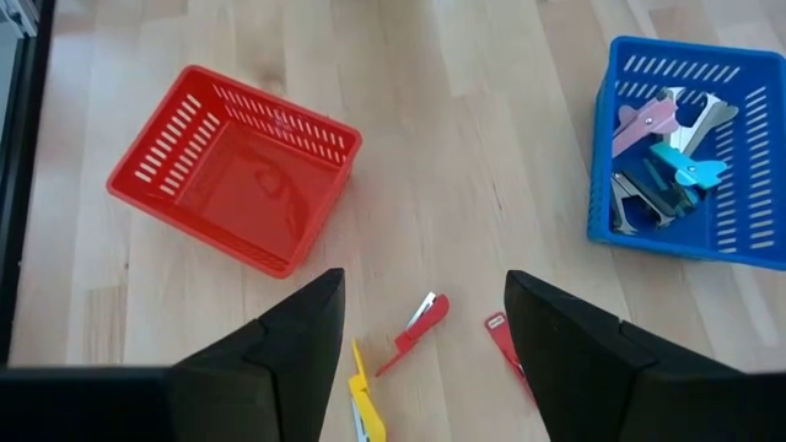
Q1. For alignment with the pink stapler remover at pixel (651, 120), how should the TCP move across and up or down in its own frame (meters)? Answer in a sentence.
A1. It's 0.176 meters right and 0.023 meters up in the gripper's frame.

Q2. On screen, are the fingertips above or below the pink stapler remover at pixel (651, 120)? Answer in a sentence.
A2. The fingertips appear below the pink stapler remover at pixel (651, 120) in the image.

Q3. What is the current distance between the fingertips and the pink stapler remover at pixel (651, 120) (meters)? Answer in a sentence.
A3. The distance from the fingertips to the pink stapler remover at pixel (651, 120) is 0.265 meters.

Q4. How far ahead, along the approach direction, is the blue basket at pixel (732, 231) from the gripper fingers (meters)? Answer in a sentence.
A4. In the gripper's forward direction, the gap from the tips to the blue basket at pixel (732, 231) measures 0.162 meters.

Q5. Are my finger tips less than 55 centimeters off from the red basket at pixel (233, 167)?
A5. yes

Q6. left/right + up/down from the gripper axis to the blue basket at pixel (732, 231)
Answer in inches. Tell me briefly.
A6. Shift 9.0 inches right and 1.9 inches down.

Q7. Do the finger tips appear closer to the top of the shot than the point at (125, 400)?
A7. Yes.

